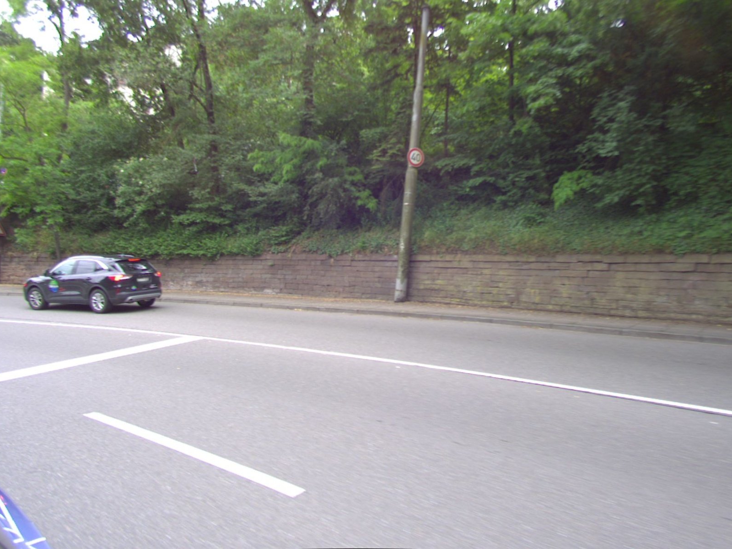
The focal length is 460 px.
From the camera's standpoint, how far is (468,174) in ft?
57.4

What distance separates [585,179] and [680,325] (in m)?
4.67

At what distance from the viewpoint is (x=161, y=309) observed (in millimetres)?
13986

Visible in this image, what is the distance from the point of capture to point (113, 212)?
22203 millimetres

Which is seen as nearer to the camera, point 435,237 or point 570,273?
point 570,273

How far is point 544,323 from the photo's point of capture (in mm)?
9615

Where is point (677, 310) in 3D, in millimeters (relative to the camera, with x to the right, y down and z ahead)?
(7218, 809, 10647)

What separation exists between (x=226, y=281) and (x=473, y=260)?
10.5 metres

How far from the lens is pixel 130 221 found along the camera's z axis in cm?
2208

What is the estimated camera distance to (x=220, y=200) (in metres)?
19.9

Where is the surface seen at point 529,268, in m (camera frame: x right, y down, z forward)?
(4.61, -0.18, 12.96)

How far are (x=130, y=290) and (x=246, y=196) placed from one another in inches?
328

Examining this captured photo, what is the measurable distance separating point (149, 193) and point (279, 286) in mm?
7351

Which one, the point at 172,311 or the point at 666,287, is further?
the point at 172,311

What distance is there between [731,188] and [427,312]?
7.83 meters

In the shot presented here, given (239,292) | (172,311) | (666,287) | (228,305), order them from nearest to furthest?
(666,287), (172,311), (228,305), (239,292)

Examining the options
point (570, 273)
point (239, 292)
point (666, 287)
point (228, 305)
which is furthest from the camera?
point (239, 292)

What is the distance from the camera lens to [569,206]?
13581 millimetres

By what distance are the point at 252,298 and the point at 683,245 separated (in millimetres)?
13101

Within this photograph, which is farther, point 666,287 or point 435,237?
point 435,237

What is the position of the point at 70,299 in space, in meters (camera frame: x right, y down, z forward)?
(-8.84, 0.73, 13.57)

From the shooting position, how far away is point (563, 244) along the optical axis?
12508 millimetres

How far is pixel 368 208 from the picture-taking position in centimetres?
1825
